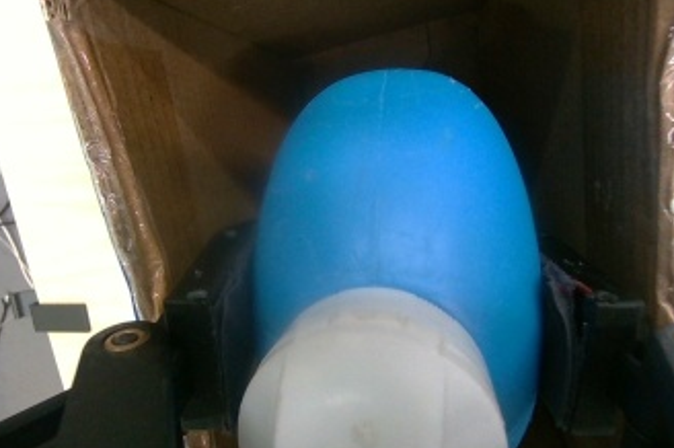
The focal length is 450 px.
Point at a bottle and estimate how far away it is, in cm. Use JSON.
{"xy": [399, 292], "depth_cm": 6.8}
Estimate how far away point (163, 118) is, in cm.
10.1
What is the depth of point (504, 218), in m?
0.080
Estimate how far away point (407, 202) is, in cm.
7.6
